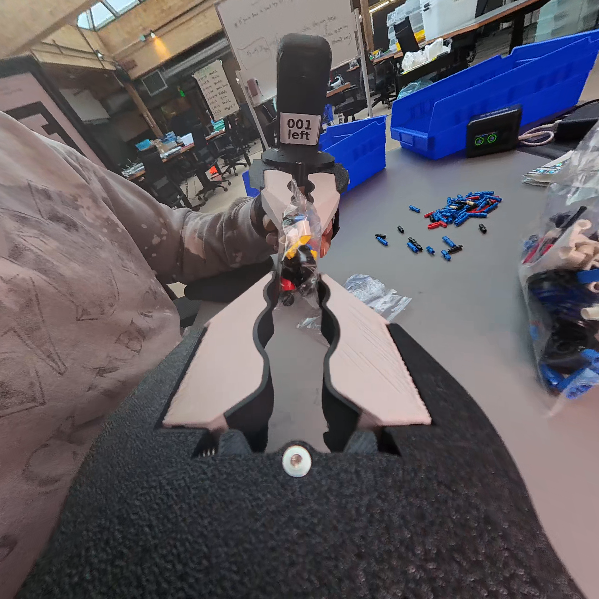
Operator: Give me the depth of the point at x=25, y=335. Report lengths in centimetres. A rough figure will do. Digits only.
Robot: 19
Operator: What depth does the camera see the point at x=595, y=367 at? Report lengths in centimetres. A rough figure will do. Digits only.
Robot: 15
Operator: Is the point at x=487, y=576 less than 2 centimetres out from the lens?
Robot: No.
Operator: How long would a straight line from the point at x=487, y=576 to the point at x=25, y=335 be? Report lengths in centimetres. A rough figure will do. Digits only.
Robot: 29
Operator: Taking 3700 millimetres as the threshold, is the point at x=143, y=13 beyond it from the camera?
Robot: Yes.
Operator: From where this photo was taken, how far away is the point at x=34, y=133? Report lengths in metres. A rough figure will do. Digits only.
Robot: 0.27
